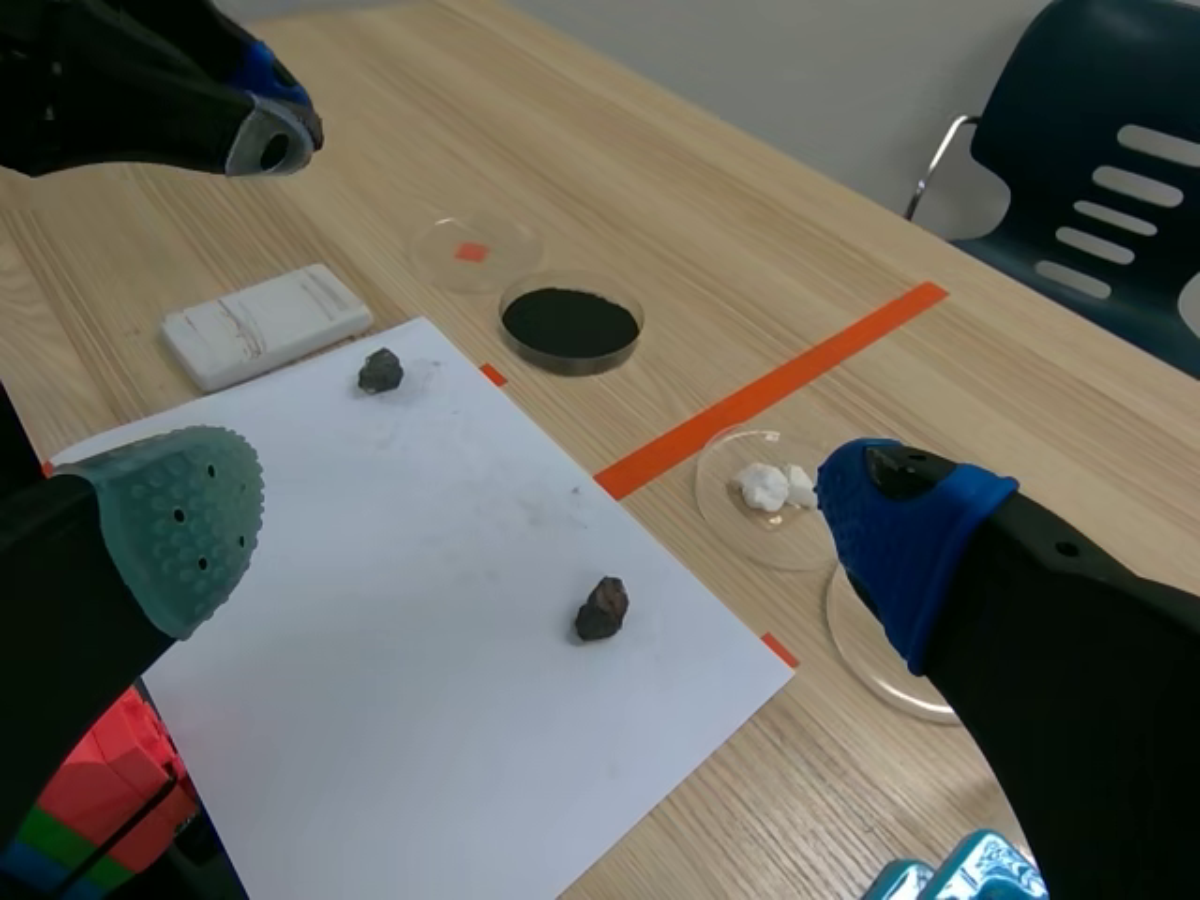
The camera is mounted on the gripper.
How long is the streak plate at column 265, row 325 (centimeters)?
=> 10.4 cm
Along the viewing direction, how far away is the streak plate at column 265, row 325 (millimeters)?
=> 420 mm
